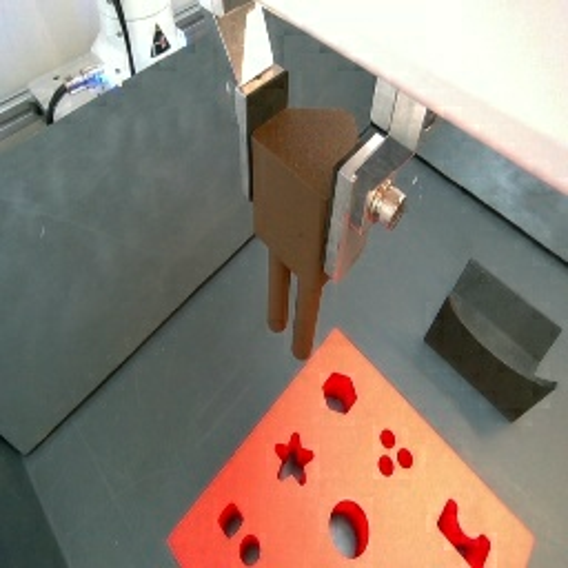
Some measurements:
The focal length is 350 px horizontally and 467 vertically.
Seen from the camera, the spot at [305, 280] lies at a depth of 14.8 centimeters.
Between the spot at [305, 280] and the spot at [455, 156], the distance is 53.9 centimeters.
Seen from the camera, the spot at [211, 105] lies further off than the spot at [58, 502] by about 10.5 centimeters.
